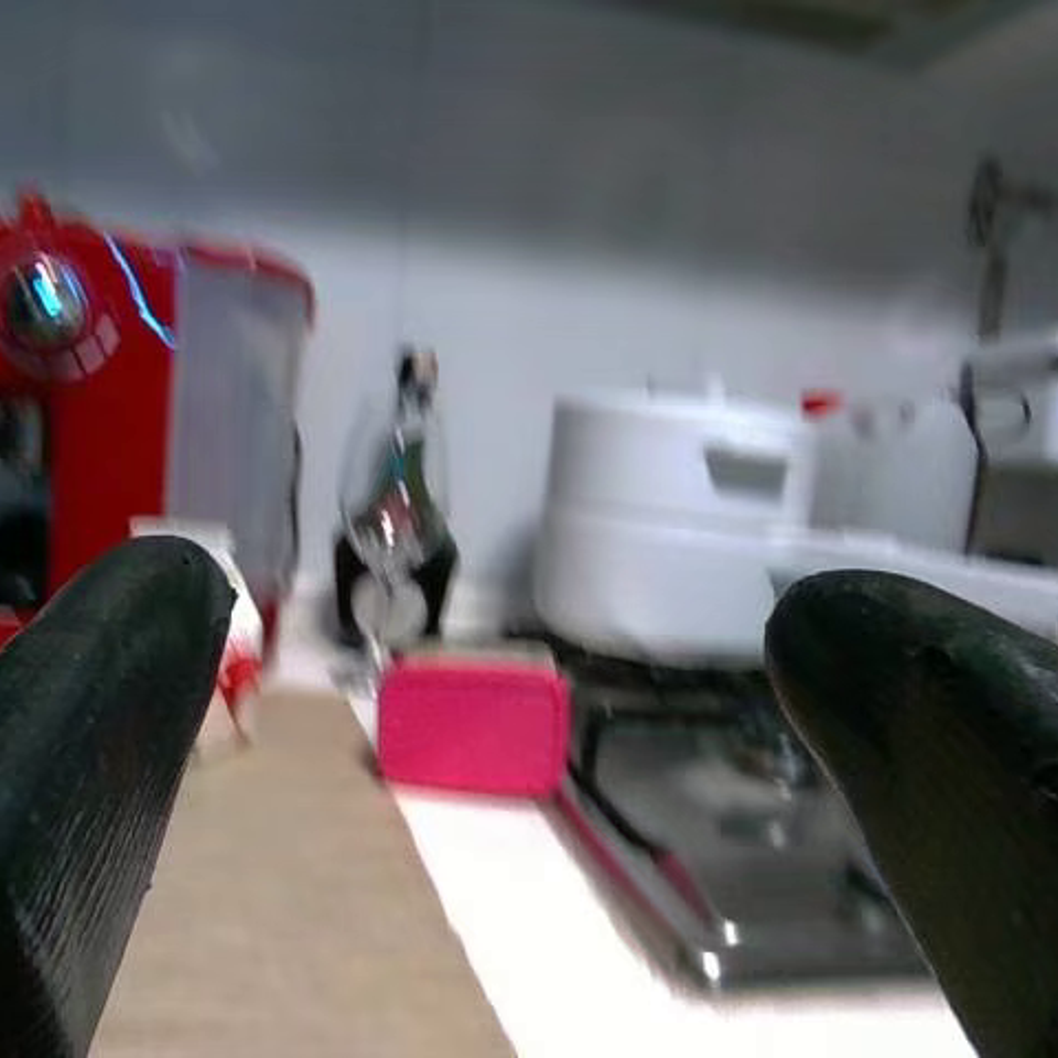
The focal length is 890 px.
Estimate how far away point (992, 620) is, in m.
0.076
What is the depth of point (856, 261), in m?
0.869
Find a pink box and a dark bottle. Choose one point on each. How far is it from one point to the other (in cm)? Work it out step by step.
Pink box: at (470, 721), depth ≈ 43.7 cm
Dark bottle: at (417, 375), depth ≈ 69.7 cm
Gap in the image plane ≈ 21.3 cm
Depth gap = 69.7 - 43.7 = 26.0 cm
Straight-line distance = sqrt(gap in the image plane^2 + depth gap^2) = sqrt(21.3^2 + 26.0^2) = 33.6 cm
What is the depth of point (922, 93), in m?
0.866
